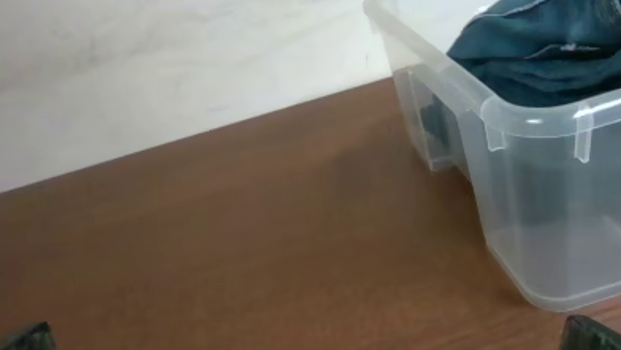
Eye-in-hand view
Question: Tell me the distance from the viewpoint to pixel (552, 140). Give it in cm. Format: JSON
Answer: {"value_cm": 21.4}

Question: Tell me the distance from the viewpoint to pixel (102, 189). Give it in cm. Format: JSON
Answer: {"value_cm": 56.8}

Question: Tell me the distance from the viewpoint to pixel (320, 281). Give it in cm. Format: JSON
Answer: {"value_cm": 35.9}

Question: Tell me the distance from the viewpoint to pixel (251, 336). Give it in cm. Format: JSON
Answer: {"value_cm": 33.1}

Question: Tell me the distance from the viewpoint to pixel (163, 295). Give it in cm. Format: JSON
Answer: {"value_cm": 38.9}

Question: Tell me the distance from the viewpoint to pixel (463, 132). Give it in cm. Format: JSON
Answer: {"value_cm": 28.0}

